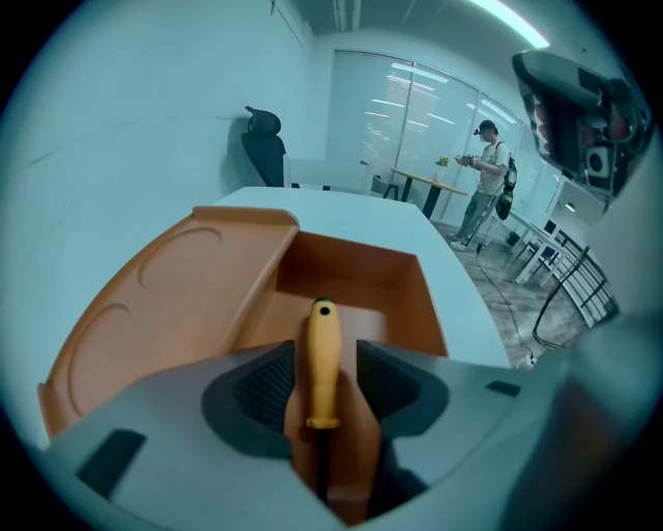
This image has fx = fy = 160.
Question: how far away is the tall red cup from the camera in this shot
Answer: I don't see any tall red cup in this image.

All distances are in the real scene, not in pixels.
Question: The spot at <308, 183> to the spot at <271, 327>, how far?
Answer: Approx. 59.7 cm

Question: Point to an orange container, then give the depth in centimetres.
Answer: <356, 273>, 16.8 cm

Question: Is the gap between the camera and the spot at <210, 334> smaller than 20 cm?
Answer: Yes

